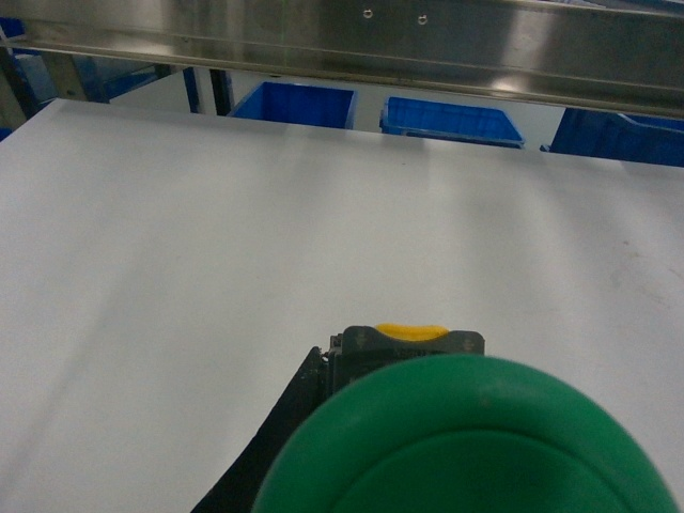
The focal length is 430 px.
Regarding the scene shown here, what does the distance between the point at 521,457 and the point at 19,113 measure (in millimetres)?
881

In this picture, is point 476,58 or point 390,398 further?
point 476,58

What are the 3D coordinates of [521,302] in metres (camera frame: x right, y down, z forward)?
(0.155, 0.036, 0.391)

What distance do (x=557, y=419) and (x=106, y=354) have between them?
335 mm

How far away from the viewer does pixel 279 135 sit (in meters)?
0.559

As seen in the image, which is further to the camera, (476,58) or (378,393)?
(476,58)

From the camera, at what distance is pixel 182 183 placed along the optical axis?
0.472 meters

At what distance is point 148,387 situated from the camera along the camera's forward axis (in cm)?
30.1

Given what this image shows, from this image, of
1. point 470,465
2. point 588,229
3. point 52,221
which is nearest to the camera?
point 470,465

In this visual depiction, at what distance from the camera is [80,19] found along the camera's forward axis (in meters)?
0.464

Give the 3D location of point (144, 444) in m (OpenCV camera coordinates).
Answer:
(-0.134, 0.117, 0.274)

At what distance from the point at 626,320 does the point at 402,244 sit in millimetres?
216

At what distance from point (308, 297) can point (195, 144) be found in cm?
28.3

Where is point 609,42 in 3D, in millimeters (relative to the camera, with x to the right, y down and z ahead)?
(271, -234, 448)

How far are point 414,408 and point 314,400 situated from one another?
25mm

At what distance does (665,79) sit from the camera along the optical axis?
46.6 centimetres

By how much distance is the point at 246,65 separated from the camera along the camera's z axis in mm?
504

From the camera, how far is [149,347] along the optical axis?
1.063ft

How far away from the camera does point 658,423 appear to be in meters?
0.316

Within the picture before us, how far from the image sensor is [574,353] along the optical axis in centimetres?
35.6

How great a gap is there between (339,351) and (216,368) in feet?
0.833

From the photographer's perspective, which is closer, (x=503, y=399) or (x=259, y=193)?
(x=503, y=399)

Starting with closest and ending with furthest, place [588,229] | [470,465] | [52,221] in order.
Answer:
[470,465] < [52,221] < [588,229]
